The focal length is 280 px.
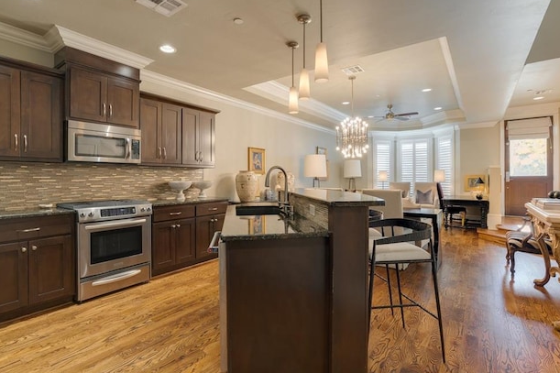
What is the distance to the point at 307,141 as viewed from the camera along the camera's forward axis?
698 centimetres

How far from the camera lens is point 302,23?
2554 mm

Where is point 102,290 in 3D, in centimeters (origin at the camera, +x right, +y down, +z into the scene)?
(-187, 109, 287)

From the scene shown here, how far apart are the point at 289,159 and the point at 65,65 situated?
433 cm

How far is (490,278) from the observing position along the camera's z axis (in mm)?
3425

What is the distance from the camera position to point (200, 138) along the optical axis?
419 centimetres

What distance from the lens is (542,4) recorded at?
2265 mm

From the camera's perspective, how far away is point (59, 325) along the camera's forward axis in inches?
92.1

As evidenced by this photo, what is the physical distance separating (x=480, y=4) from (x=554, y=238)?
2.02m

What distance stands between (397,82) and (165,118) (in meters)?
3.95

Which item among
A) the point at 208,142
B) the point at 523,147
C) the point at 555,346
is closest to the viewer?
the point at 555,346

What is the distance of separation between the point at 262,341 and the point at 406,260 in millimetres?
1060

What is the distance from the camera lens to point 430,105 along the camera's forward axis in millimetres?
6613

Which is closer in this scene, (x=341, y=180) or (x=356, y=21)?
(x=356, y=21)

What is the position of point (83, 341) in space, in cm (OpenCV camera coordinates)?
(-152, 120, 211)

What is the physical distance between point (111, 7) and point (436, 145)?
8462mm

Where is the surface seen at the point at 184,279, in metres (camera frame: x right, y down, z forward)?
(-1.20, 1.16, 3.44)

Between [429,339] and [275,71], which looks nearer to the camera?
[429,339]

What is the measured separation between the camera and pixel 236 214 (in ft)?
8.77

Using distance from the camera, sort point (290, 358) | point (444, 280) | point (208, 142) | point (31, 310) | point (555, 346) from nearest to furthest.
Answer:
1. point (290, 358)
2. point (555, 346)
3. point (31, 310)
4. point (444, 280)
5. point (208, 142)

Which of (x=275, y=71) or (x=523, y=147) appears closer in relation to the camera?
(x=275, y=71)

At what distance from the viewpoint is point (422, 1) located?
2249 millimetres

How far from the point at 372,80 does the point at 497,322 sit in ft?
12.8
